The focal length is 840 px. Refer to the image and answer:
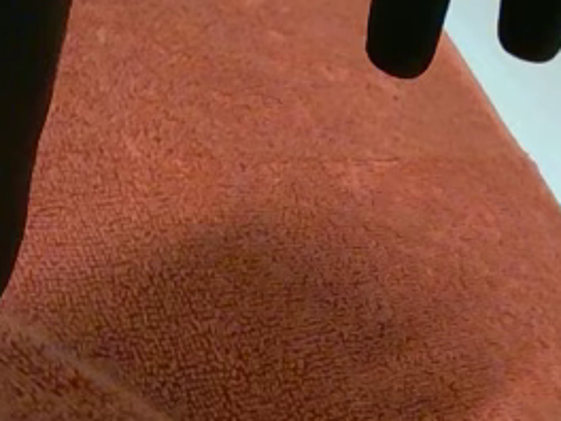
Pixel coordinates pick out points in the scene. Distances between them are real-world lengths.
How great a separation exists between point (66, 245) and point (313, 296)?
7.2cm

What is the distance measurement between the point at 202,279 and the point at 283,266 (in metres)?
0.03

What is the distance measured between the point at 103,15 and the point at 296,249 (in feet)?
0.34

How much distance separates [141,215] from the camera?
24.2 cm

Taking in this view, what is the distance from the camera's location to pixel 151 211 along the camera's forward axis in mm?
245

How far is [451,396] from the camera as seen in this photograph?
0.830 ft

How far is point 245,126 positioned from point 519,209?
5.03 inches

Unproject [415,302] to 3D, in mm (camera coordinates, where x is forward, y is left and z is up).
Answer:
(274, -45, -31)

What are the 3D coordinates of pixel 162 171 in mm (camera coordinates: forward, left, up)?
(259, 34, 11)

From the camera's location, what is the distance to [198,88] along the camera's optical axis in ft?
0.97

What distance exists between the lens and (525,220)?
0.34 m

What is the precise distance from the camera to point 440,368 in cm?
25.9

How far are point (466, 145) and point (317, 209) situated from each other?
0.11 meters

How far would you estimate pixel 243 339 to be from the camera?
229 millimetres

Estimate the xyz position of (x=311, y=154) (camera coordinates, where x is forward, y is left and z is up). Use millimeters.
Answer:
(300, -12, 19)

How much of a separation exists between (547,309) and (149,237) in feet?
0.52

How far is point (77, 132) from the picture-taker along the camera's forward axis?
0.25m

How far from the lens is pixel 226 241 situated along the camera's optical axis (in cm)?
25.1
